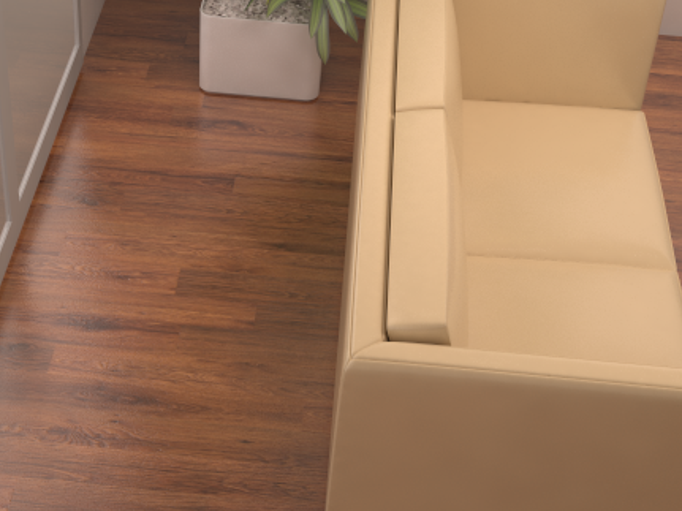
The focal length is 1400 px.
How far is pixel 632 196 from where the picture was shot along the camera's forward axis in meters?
3.89

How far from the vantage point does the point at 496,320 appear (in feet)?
11.4

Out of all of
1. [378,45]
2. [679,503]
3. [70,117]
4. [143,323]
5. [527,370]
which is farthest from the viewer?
[70,117]

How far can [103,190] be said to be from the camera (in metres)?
4.43

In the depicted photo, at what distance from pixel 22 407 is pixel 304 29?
174 cm

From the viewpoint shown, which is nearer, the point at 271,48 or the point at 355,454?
the point at 355,454

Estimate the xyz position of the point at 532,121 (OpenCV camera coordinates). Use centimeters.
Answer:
(56, -40, 417)

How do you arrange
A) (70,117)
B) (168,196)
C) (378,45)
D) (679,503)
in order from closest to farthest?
1. (679,503)
2. (378,45)
3. (168,196)
4. (70,117)

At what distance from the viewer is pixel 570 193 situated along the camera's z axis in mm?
3880

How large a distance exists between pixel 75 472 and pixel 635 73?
80.0 inches

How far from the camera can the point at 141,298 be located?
13.3 feet

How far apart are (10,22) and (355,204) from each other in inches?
51.1

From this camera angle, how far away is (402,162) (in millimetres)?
3244

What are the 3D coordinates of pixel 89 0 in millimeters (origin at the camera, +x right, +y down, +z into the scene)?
(-915, -926, 5054)

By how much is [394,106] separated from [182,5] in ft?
6.97

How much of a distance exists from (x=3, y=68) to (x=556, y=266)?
1590 millimetres

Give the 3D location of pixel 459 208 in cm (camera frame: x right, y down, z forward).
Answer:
(27, -11, 320)

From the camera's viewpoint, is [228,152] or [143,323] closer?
[143,323]

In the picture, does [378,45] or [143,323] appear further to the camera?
[143,323]

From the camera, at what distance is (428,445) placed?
288 cm

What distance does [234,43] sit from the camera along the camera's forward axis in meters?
4.78

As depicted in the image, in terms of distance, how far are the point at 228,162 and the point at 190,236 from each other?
416 millimetres

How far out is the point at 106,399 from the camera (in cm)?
371
